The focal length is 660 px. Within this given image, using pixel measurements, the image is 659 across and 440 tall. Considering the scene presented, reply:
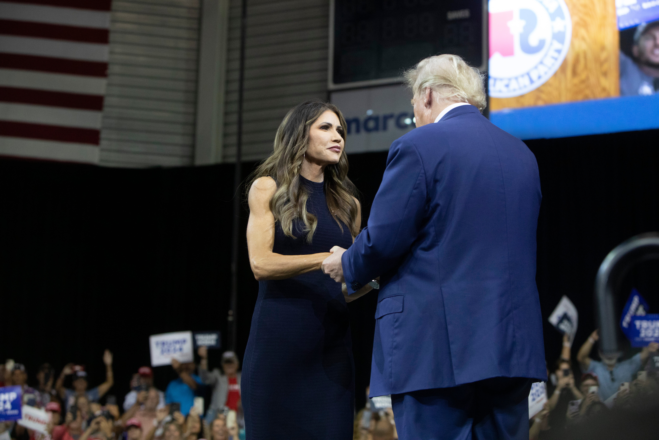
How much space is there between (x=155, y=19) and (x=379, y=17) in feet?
11.7

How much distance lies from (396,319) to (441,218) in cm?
23

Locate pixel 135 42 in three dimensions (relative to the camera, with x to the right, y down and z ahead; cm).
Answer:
(-272, -248, 926)

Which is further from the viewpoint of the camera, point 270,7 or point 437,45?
point 270,7

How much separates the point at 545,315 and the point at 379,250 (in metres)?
5.32

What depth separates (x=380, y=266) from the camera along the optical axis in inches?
54.6

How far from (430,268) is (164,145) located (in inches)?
329

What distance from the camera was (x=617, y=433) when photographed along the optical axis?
430cm

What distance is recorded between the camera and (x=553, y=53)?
573 cm

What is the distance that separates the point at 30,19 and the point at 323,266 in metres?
8.55

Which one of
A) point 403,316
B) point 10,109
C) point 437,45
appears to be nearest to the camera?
point 403,316

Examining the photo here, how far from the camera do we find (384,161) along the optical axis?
717 cm

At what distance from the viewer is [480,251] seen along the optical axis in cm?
133

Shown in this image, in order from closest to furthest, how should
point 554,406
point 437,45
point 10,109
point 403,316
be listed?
point 403,316 → point 554,406 → point 437,45 → point 10,109

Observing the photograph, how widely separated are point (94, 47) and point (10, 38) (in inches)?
41.6

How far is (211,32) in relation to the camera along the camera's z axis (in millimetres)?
9273

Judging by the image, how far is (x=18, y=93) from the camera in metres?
8.71

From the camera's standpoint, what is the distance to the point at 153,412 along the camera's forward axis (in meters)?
6.09

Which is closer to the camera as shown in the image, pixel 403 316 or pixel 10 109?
pixel 403 316

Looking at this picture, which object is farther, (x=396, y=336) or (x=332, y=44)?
(x=332, y=44)

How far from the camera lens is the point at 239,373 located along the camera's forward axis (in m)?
7.12

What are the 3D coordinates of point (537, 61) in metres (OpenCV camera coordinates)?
(1.81, -1.38, 5.76)

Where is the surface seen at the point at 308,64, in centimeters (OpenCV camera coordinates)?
(-27, -205, 871)
